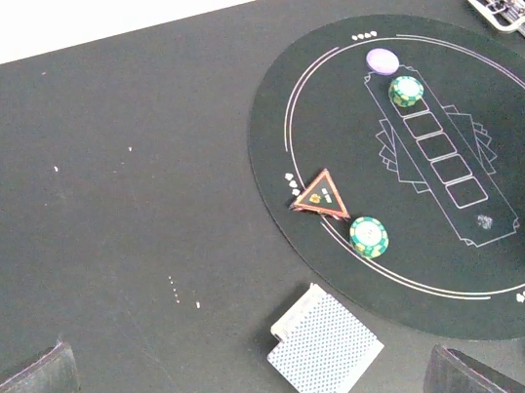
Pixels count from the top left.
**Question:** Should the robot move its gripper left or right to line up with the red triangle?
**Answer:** right

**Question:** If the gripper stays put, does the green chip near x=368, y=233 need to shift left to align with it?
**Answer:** Yep

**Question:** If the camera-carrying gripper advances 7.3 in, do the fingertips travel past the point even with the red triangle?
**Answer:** Nope

